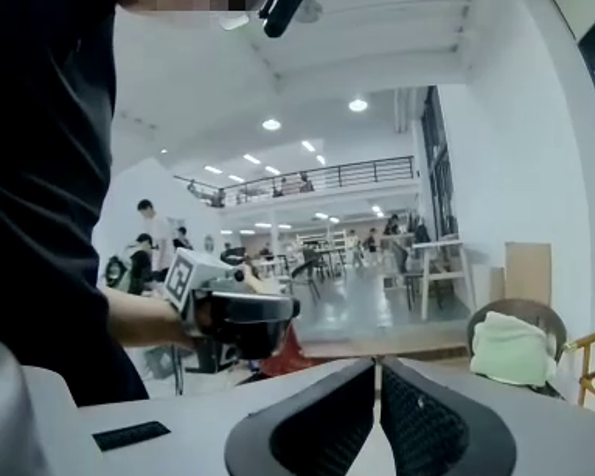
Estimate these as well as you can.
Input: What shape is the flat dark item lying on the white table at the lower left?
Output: Rectangular
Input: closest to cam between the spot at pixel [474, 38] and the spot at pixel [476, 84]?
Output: the spot at pixel [474, 38]
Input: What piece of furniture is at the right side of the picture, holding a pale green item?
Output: A chair
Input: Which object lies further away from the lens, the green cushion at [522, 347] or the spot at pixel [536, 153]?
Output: the spot at pixel [536, 153]
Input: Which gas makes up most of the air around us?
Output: Nitrogen
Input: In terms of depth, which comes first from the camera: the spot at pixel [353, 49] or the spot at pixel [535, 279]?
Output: the spot at pixel [535, 279]
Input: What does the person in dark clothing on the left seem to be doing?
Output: Handling a hand-held gripper device
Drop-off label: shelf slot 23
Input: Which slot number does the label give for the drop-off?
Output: Slot 23
